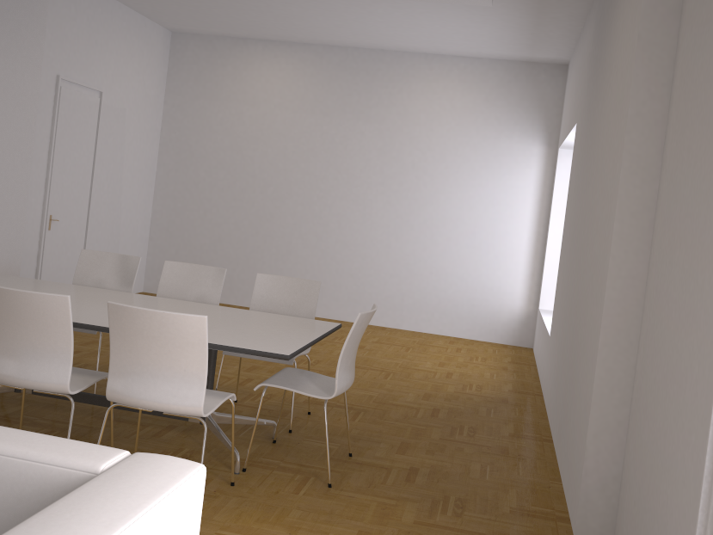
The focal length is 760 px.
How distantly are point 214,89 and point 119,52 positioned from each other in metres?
1.46

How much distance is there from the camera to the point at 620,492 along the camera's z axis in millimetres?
3674

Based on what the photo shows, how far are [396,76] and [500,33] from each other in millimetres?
1828

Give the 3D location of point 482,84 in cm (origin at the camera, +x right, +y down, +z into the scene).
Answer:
(156, -227, 934)

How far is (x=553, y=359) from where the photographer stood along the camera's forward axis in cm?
619

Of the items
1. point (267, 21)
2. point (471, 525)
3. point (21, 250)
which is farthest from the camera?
point (267, 21)

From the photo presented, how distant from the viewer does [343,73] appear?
9676 millimetres

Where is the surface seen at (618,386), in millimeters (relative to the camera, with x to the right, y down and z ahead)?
(1265, 573, 3679)

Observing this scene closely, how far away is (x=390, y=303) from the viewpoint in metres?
9.72

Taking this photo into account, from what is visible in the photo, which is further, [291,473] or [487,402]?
[487,402]

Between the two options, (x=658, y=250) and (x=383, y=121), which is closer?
(x=658, y=250)

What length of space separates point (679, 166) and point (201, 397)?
2.31m

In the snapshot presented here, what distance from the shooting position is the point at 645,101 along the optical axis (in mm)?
3578

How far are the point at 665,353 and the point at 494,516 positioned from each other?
1.37 meters

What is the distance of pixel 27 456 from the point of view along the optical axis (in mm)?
1728

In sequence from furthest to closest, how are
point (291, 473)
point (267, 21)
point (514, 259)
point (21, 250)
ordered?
point (514, 259), point (267, 21), point (21, 250), point (291, 473)

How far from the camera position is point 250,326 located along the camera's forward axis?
4.43m

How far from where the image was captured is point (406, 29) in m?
8.35

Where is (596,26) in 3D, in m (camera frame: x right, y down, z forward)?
(1.89, -1.90, 5.88)

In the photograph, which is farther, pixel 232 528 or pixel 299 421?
pixel 299 421

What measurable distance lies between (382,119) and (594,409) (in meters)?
6.49

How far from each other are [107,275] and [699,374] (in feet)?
14.1

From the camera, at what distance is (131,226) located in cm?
978
